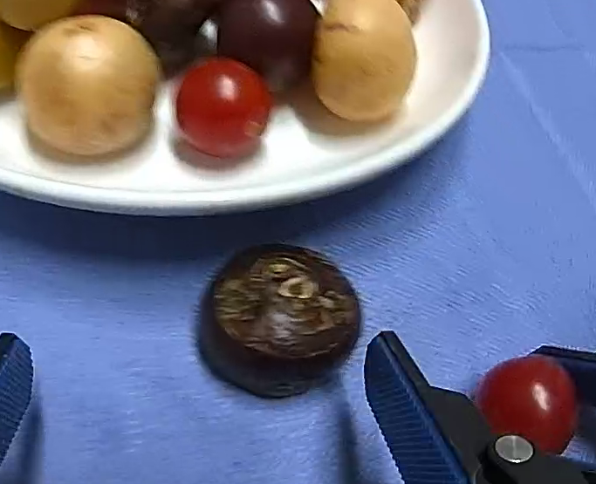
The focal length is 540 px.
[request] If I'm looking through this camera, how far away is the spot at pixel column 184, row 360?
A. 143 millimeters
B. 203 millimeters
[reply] A
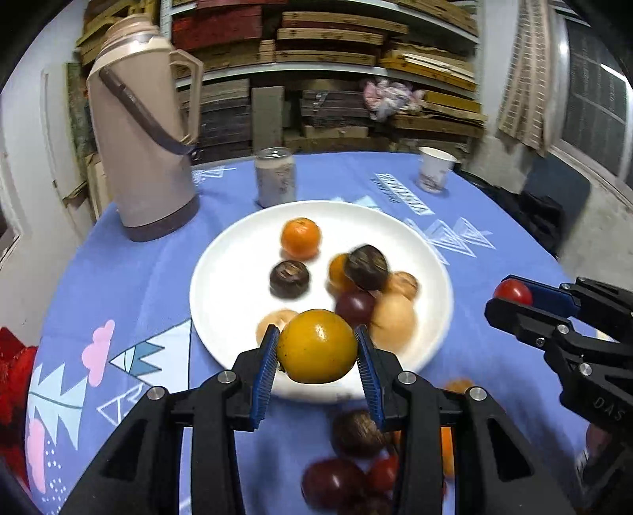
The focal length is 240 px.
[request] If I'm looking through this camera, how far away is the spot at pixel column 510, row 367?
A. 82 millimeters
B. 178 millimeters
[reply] B
